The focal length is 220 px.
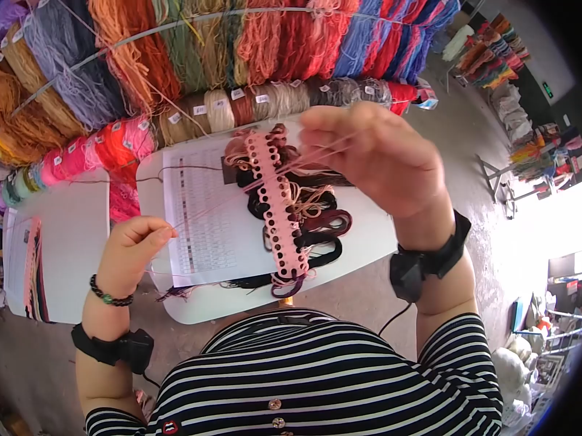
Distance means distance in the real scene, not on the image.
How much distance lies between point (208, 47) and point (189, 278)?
429 mm

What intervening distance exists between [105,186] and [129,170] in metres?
0.087

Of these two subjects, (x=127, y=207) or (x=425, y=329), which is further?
(x=127, y=207)

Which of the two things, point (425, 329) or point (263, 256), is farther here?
point (263, 256)

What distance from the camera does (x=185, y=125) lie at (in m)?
0.395

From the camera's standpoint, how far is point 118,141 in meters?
0.354

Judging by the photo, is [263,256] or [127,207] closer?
[263,256]

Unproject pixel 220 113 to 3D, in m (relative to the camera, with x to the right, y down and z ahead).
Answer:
(-0.138, -0.213, 0.402)

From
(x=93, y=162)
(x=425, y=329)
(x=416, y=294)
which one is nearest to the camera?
(x=416, y=294)

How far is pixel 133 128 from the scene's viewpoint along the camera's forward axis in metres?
0.360

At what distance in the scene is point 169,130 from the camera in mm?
396

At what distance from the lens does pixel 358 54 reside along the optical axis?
38.6 centimetres

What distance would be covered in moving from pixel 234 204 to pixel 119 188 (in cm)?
40.0

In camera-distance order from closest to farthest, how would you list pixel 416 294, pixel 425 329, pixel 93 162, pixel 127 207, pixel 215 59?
1. pixel 416 294
2. pixel 425 329
3. pixel 215 59
4. pixel 93 162
5. pixel 127 207

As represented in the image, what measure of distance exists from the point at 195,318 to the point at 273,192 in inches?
11.81

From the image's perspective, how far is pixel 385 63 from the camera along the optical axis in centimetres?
42.1

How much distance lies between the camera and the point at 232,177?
1.437 ft

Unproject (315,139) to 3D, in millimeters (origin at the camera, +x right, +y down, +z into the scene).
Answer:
(20, -61, 168)

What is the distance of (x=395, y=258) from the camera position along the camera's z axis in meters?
0.212

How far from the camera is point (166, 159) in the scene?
42.4 cm

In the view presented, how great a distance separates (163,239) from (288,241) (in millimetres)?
239

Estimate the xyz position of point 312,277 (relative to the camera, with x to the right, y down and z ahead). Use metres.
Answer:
(0.045, 0.119, 0.436)
